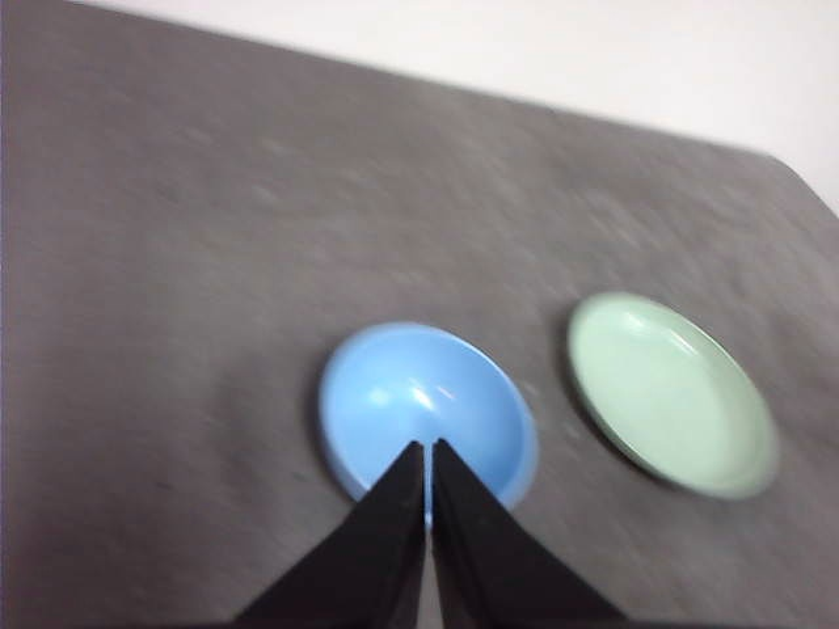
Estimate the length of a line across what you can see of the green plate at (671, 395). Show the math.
Real size ≈ 20.4 cm
Opposite edges: (569, 324), (772, 471)
Size in pixels = √((772 − 569)² + (471 − 324)²) = 251 px
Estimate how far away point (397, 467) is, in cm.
10.8
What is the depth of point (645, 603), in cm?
39.6
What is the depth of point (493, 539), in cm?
8.3
